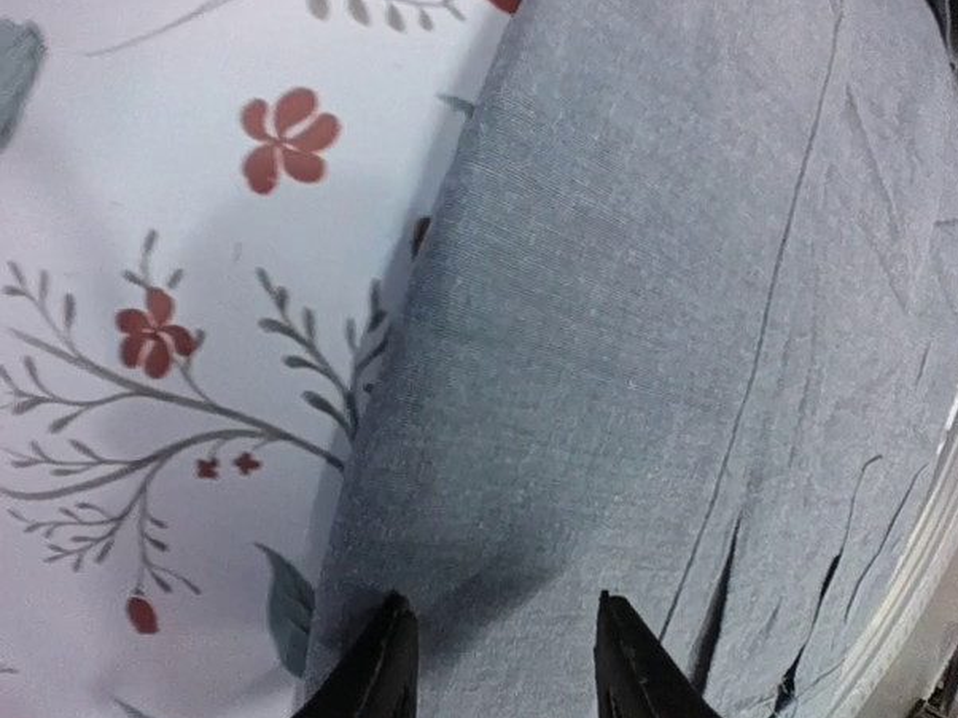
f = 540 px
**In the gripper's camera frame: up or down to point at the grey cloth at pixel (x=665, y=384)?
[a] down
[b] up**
b

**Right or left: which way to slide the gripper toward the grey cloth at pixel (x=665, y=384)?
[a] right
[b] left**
a

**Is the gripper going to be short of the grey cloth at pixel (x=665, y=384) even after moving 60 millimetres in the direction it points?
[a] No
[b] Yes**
a

